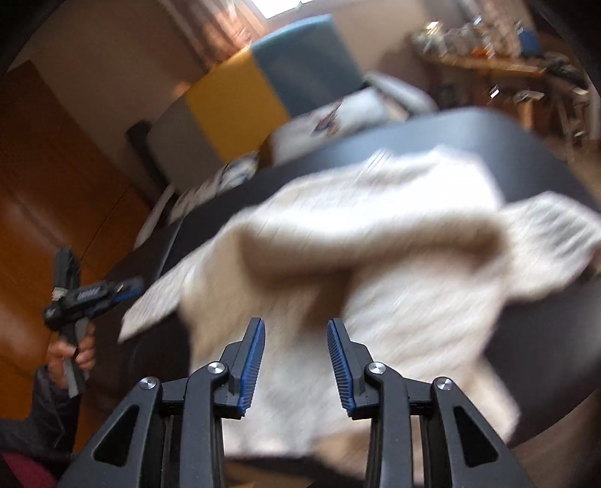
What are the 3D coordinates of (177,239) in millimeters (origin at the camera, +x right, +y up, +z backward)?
(-292, 58, -523)

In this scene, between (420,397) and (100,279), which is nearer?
(420,397)

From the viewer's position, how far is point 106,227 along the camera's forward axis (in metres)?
1.102

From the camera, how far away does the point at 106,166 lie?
1.098 metres

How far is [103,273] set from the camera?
103.4 cm

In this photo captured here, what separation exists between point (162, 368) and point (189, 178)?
100.6cm

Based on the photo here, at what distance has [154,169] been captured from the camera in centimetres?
102.9

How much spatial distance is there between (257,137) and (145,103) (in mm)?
759

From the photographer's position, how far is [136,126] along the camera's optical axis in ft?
2.926

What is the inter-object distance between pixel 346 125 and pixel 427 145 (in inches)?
16.07

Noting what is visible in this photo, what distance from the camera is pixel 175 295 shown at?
0.360 m

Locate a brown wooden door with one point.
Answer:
(49, 188)

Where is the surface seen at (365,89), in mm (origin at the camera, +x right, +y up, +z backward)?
(258, 635, -649)

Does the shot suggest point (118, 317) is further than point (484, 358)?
Yes

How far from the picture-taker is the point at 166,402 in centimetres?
6.1

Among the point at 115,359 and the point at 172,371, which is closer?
the point at 172,371

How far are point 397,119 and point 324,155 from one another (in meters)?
0.372

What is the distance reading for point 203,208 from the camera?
54.1cm
